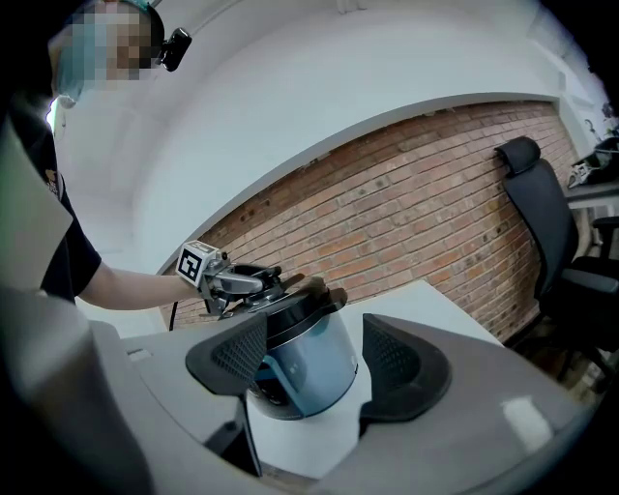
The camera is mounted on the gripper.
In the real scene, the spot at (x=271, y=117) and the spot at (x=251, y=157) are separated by two hundred twenty-seven millimetres, point to point.
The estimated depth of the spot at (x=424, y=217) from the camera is five hundred twenty-five millimetres.
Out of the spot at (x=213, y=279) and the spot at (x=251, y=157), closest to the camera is the spot at (x=213, y=279).
